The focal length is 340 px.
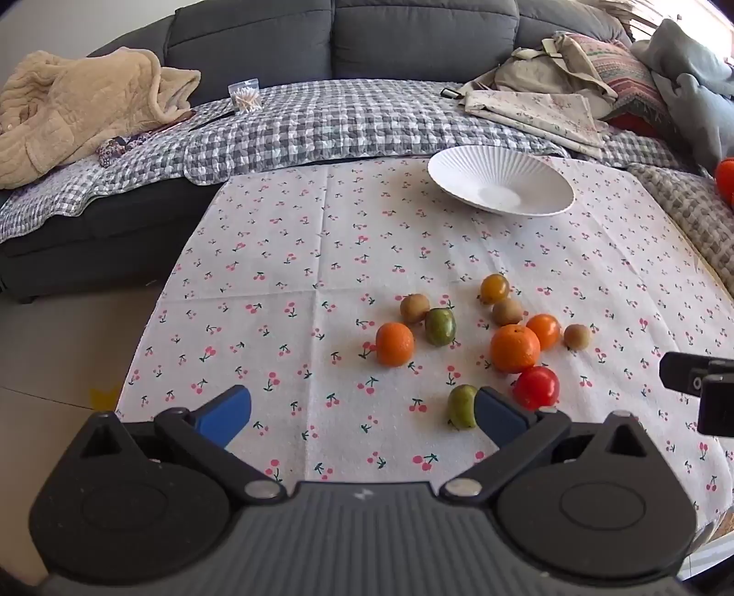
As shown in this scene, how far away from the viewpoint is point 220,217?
0.464 m

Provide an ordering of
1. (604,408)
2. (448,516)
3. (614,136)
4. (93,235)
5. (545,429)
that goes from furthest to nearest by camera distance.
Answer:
1. (93,235)
2. (614,136)
3. (604,408)
4. (545,429)
5. (448,516)

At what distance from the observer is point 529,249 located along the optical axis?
1.236 feet

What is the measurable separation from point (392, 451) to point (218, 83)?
114.5 cm

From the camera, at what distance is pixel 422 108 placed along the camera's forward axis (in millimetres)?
590

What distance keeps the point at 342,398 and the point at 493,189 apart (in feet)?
1.258

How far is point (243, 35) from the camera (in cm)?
78.5

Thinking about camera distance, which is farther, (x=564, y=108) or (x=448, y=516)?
(x=564, y=108)

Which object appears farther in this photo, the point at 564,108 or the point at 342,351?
the point at 564,108

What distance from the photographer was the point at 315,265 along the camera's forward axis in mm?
376

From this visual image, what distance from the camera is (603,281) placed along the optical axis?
32.8 centimetres

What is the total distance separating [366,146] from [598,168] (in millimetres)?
451

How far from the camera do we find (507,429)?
103 millimetres

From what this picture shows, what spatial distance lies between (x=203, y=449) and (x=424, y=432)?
0.201m

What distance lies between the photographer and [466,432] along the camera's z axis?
0.240 meters

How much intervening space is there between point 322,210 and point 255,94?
0.455 meters

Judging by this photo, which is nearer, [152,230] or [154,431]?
[154,431]

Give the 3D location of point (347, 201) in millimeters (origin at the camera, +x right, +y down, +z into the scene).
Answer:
(-22, -150, 466)

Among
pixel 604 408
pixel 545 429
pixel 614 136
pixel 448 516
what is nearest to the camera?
pixel 448 516

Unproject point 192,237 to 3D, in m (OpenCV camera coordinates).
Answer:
(-0.242, -0.101, 0.436)

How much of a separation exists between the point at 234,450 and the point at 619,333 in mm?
380

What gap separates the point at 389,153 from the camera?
547 mm

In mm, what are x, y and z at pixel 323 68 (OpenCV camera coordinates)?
(-124, -752, 873)
